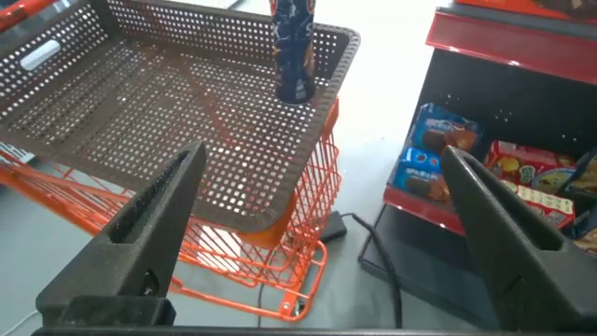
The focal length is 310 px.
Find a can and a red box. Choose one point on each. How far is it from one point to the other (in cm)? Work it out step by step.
Can: at (297, 80), depth ≈ 42.7 cm
Red box: at (539, 169), depth ≈ 63.4 cm
Offset in the image plane ≈ 51.5 cm
Depth offset = 63.4 − 42.7 = 20.7 cm
Total distance = √(offset in the image plane² + depth offset²) = √(51.5² + 20.7²) = 55.5 cm
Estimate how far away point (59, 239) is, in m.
1.338
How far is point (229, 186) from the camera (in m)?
0.395
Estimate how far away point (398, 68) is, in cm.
171.0
